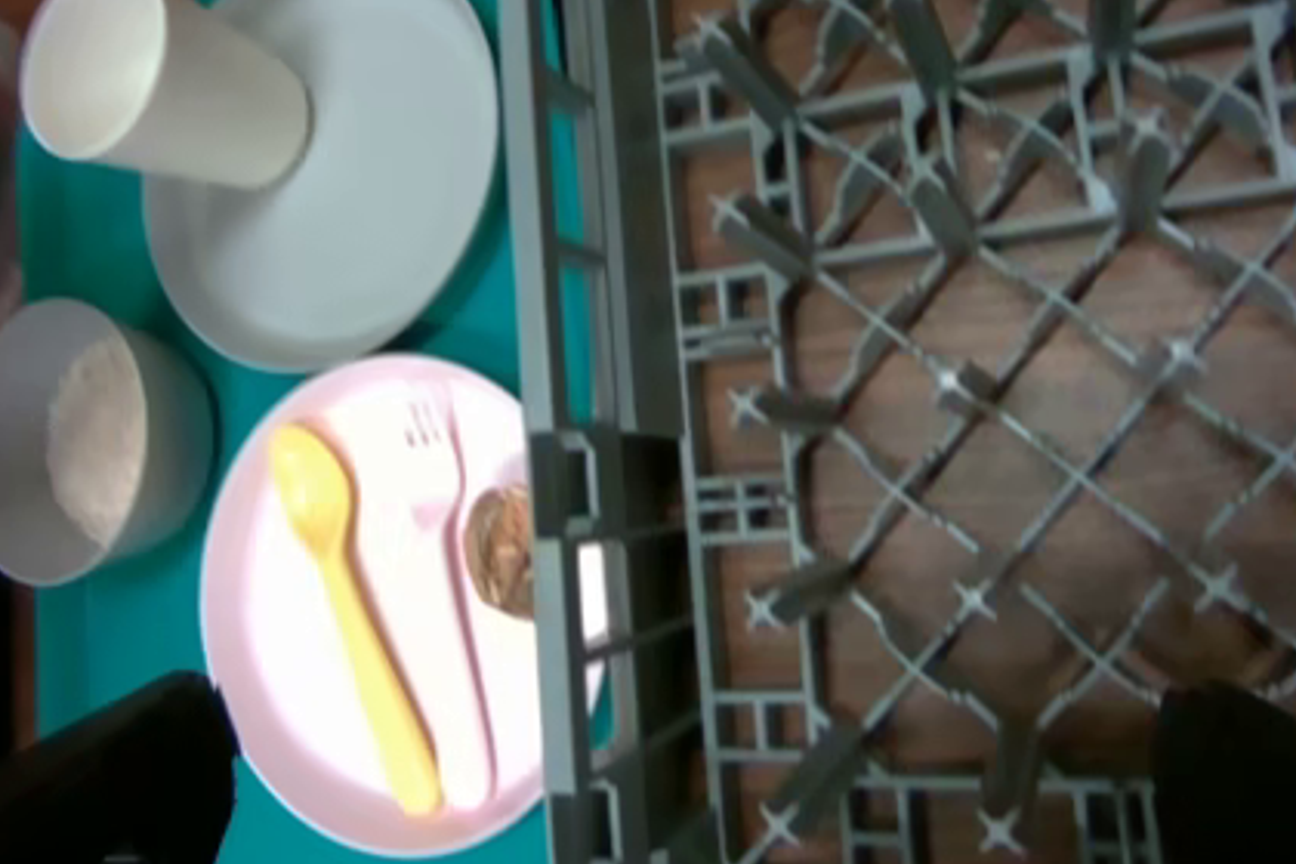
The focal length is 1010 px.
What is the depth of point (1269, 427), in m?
0.288
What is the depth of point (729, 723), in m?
0.335
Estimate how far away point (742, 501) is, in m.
0.339
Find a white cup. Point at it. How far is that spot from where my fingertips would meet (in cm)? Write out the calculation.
Where the fingertips would meet: pixel (690, 730), depth ≈ 9.5 cm
White cup: pixel (162, 94), depth ≈ 35.9 cm
Forward = object depth − fingertip depth = 35.9 − 9.5 = 26.4 cm
Right of the fingertips ≈ -19.1 cm
Down from the fingertips ≈ -13.1 cm
Total distance = √(forward² + right² + down²) = √(26.4² + (-19.1)² + (-13.1)²) = 35.1 cm
